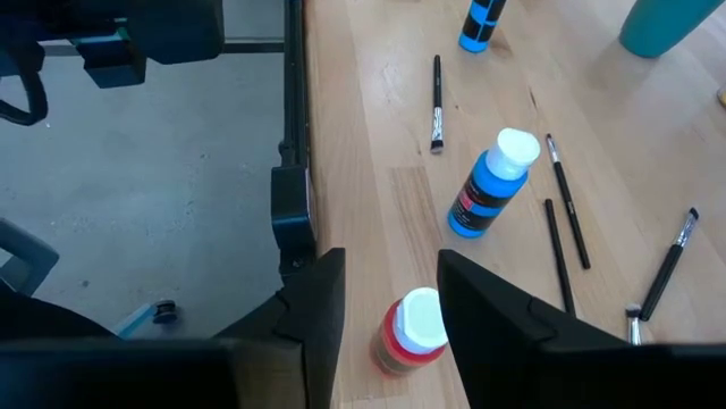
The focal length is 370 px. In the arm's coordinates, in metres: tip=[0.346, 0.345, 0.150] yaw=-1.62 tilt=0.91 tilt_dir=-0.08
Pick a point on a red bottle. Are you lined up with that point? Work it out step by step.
Red bottle: pixel (410, 333)
Spot straight below the gripper: (372, 347)
Gap right in the picture ~ 0.012 m
Gap up in the picture ~ -0.006 m (measured parallel to the ground, though from here the point appears above the landing spot)
Picture right, in the arm's axes = (cos(yaw), sin(yaw)) = (cos(-1.62), sin(-1.62)) = (-0.049, -0.999)
Picture up, in the arm's axes = (-sin(yaw), cos(yaw)) = (0.999, -0.049)
Move = gap right * picture right + gap up * picture up = 0.012 * (-0.049, -0.999) + (-0.006) * (0.999, -0.049) = (-0.007, -0.012) m
New position = tip + move = (0.346, 0.345) + (-0.007, -0.012) = (0.339, 0.333) m
Length of the move = sqrt((-0.007)**2 + (-0.012)**2) = 0.014 m
Lined up (within 0.02 m)? 0.014 < 0.02, so yes
